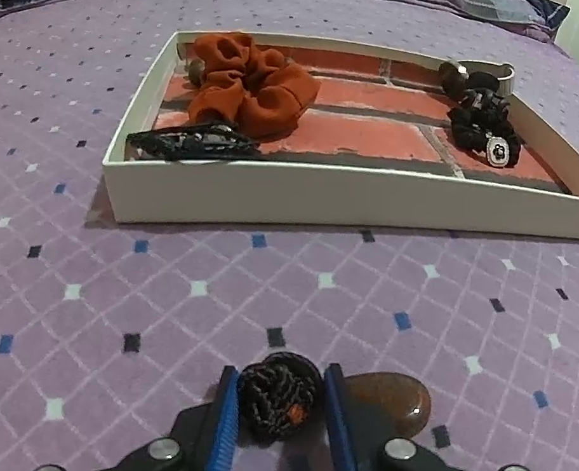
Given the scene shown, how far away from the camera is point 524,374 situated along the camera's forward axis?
0.137m

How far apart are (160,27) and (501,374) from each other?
0.534 m

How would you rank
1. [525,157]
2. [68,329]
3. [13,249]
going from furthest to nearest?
[525,157] → [13,249] → [68,329]

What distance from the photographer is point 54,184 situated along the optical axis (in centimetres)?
19.1

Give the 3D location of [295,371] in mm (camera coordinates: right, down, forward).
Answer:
(2, 40, 110)

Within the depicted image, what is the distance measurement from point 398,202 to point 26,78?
0.384 m

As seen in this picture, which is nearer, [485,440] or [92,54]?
[485,440]

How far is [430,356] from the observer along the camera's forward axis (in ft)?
0.461

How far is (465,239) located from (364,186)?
2.72 inches

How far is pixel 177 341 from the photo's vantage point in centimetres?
13.2

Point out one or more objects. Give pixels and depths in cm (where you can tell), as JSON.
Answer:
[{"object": "dark braided band", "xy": [279, 395]}, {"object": "white tray", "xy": [343, 194], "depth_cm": 17.5}]

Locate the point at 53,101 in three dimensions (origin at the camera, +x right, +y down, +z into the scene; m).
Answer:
(-0.198, -0.119, 0.276)

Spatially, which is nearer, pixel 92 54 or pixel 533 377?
pixel 533 377

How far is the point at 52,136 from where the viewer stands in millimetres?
231

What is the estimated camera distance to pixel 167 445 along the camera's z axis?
7.1 cm

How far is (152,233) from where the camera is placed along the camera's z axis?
0.171 m

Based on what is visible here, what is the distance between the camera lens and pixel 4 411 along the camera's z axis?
9.8 centimetres

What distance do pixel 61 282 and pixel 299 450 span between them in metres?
0.115
